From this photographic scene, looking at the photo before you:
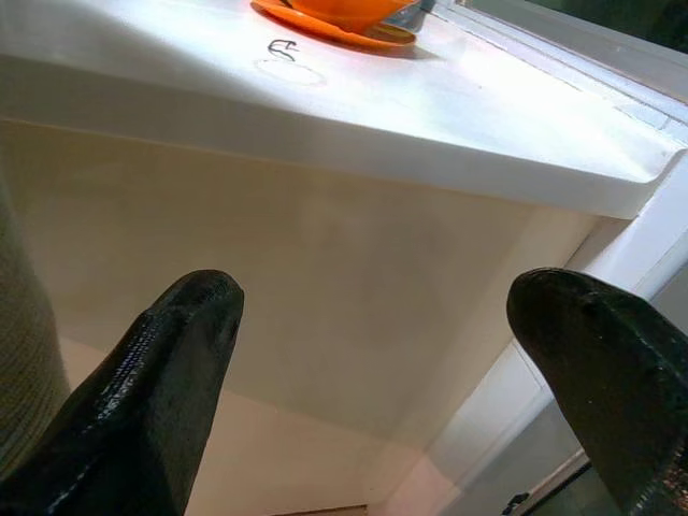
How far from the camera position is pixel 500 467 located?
0.508m

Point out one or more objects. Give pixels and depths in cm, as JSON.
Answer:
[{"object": "white bench", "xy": [376, 119], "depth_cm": 29.1}, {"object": "orange dish", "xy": [339, 16], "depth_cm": 47.8}]

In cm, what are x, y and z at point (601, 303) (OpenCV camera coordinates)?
(4.5, 0.9, 7.5)

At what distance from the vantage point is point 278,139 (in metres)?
0.268

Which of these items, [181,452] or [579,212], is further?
[579,212]

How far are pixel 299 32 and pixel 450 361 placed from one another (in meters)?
0.394

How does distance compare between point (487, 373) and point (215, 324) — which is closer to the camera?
point (215, 324)

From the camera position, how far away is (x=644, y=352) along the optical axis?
0.214 ft

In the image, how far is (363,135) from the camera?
277 mm

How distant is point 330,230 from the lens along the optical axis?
1.125 ft

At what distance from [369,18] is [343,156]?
289mm

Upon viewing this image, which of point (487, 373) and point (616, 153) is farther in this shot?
point (487, 373)

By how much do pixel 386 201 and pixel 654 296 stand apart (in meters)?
0.237

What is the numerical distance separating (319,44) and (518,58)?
31.4 cm

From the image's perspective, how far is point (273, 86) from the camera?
0.941 feet

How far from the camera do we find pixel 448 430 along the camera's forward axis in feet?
1.910

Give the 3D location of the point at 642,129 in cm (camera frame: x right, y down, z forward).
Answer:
(26.1, -10.8, 37.9)

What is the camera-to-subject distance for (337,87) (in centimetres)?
32.4
